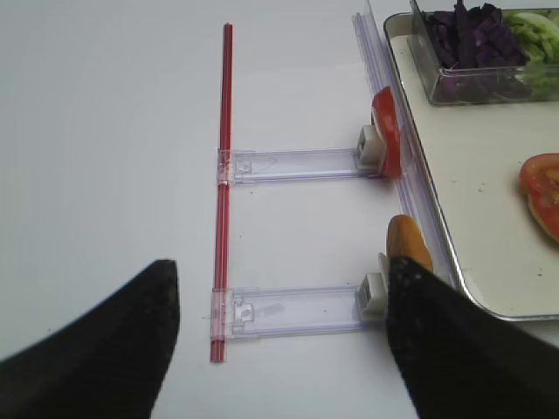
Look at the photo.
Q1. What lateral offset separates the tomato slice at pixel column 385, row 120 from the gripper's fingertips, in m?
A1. right: 0.091

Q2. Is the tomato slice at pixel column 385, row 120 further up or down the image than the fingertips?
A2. up

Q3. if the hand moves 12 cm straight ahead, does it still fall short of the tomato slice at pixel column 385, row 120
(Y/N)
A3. Y

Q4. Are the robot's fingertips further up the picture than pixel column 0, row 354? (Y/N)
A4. Y

